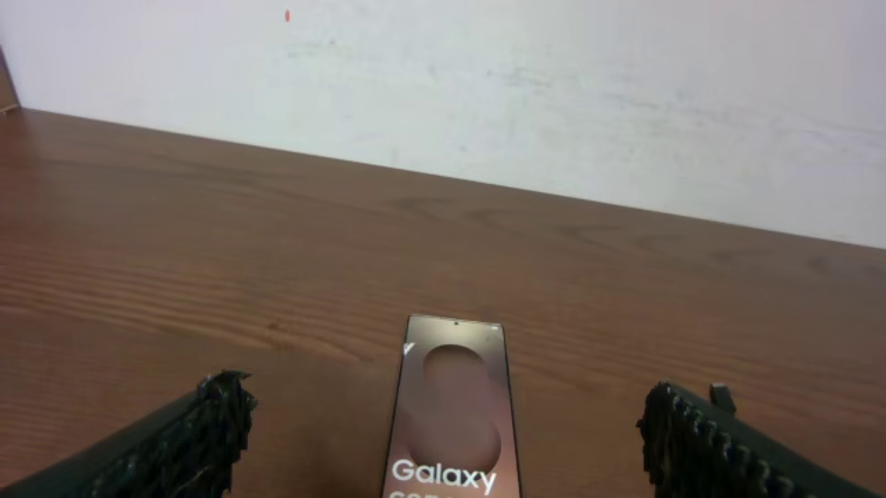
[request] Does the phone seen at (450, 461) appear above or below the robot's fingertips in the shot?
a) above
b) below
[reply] b
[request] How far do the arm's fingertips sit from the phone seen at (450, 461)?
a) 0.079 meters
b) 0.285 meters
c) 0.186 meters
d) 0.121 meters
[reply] c
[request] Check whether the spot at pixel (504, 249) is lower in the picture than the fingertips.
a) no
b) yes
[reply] a
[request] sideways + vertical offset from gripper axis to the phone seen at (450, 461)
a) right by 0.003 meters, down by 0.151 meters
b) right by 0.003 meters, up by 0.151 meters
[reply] a
